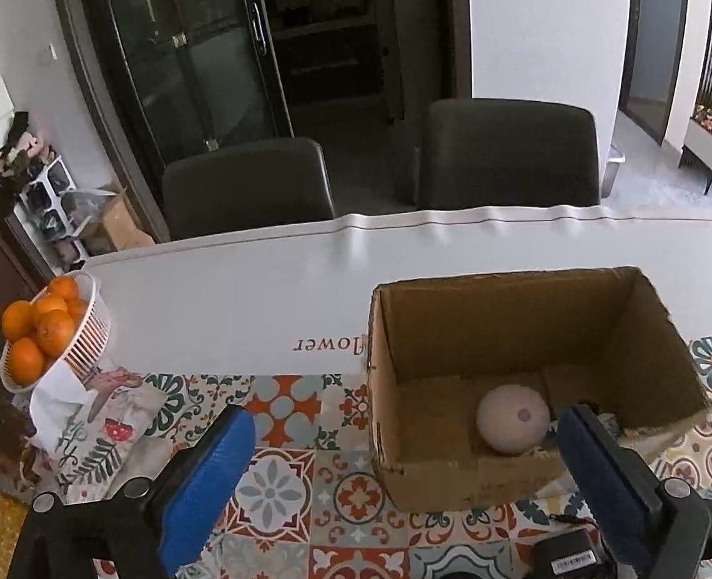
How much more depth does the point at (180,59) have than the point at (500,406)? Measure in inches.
Approximately 37 in

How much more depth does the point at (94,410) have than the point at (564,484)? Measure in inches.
Approximately 5 in

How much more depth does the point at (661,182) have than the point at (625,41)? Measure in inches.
Approximately 34 in

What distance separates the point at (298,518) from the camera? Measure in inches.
Approximately 13 in

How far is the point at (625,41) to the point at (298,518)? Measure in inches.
Approximately 65 in

